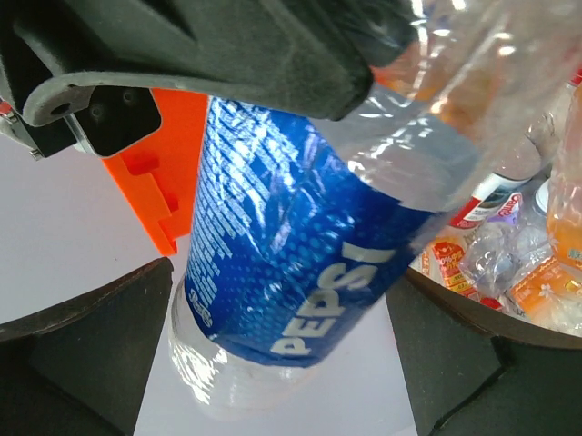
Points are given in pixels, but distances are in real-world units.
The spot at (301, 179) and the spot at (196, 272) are 54 mm apart.
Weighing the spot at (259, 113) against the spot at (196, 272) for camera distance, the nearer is the spot at (259, 113).
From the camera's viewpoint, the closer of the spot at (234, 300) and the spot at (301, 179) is the spot at (301, 179).
